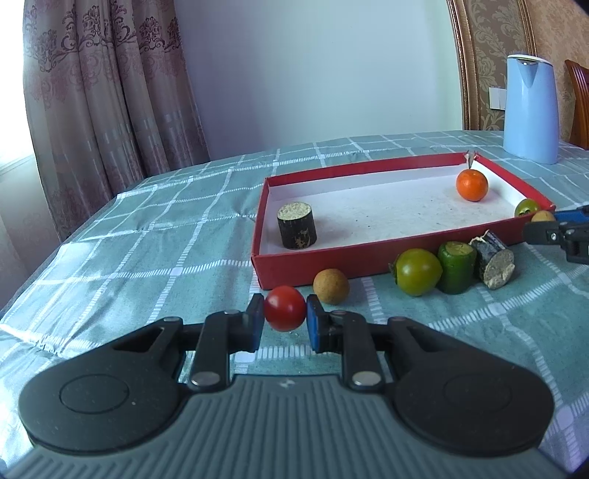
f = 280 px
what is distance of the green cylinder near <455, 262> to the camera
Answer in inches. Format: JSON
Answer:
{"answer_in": 6.8}
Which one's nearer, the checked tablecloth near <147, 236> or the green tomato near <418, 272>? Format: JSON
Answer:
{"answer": "green tomato"}
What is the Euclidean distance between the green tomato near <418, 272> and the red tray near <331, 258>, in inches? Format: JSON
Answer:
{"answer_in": 2.5}
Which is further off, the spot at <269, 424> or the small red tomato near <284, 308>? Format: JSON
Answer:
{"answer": "small red tomato near <284, 308>"}
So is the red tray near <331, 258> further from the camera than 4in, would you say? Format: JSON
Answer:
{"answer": true}
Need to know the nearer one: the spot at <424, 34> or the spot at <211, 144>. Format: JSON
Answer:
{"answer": "spot at <424, 34>"}
